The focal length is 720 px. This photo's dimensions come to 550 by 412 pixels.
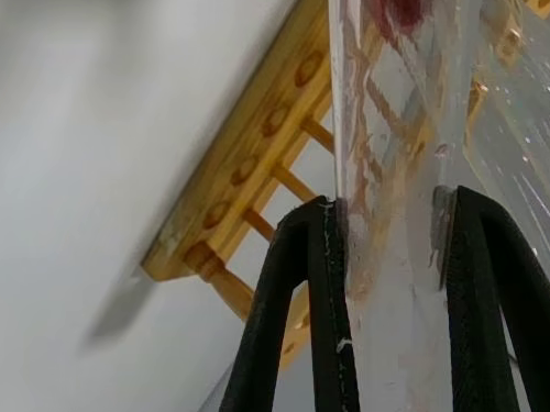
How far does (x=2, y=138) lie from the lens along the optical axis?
0.247 meters

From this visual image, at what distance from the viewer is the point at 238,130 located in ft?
1.114

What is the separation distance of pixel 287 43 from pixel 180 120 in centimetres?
5.9

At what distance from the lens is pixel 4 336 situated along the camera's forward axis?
0.325 metres

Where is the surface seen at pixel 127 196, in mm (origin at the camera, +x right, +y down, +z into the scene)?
(-64, -4, 324)

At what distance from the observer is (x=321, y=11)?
1.038 feet

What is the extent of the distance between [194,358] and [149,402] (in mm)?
45

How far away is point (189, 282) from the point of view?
0.436 meters

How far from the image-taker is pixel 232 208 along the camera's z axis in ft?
1.238

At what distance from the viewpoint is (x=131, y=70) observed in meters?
0.272

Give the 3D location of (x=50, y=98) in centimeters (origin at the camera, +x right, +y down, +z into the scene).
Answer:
(-7.5, -3.6, 25.1)

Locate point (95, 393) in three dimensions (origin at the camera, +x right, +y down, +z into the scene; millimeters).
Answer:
(-108, 115, 439)

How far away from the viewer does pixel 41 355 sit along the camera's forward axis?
1.183ft

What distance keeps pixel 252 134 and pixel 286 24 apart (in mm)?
53

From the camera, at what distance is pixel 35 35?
23.0 cm
